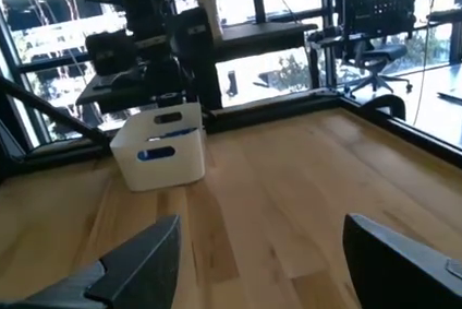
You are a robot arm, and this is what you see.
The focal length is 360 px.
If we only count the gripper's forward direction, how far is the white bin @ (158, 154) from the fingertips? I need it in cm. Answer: approx. 41.7 cm
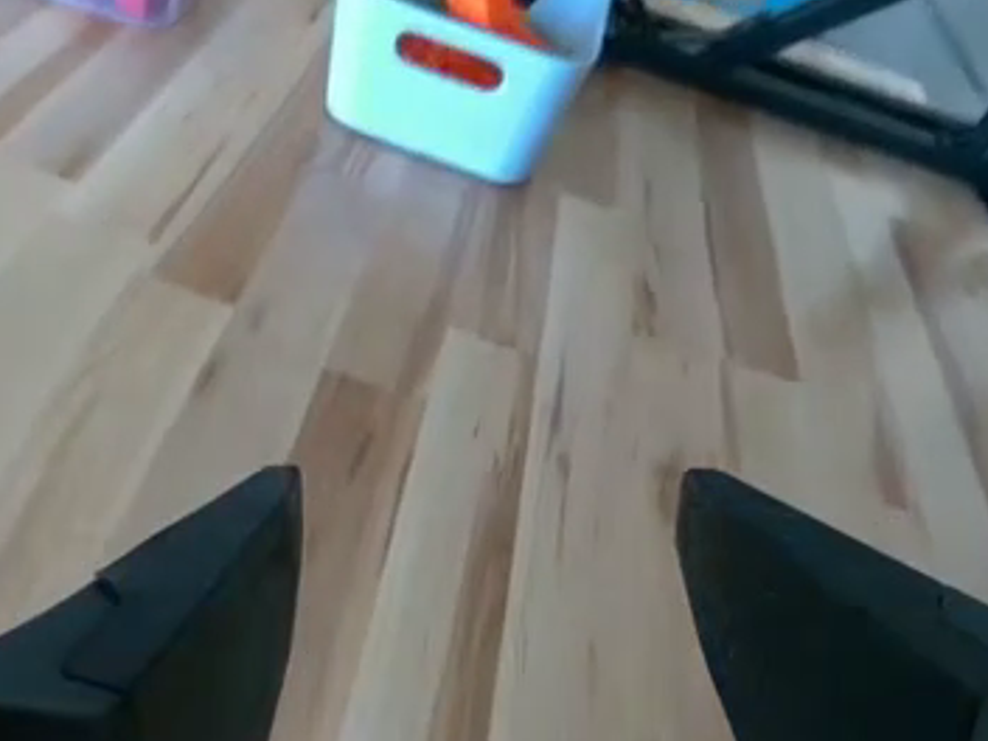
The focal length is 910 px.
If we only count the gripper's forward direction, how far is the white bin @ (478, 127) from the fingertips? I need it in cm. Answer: approx. 39.4 cm
